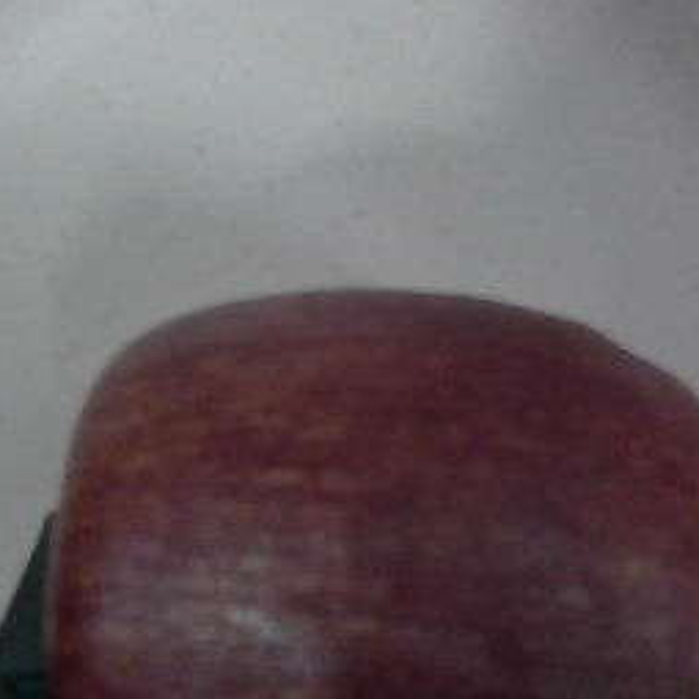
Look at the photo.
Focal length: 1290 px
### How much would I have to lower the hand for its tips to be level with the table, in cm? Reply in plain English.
The tips are 1.6 cm up.

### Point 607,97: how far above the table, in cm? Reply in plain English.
It's 0.0 cm up.

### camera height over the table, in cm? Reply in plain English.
The camera is at 15.0 cm.

